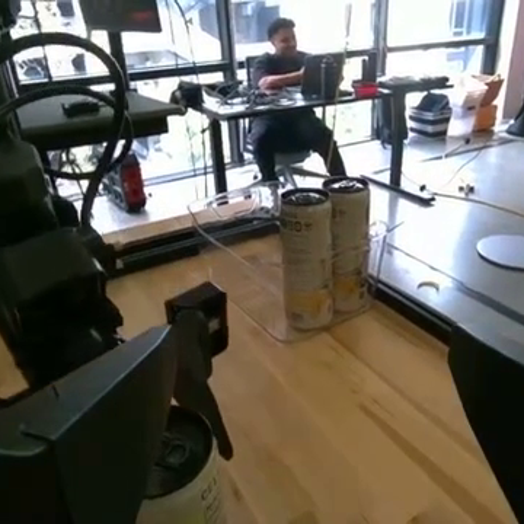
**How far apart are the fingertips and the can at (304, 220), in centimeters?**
38.8 cm

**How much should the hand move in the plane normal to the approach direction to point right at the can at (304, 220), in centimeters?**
2.1 cm right; 7.7 cm down

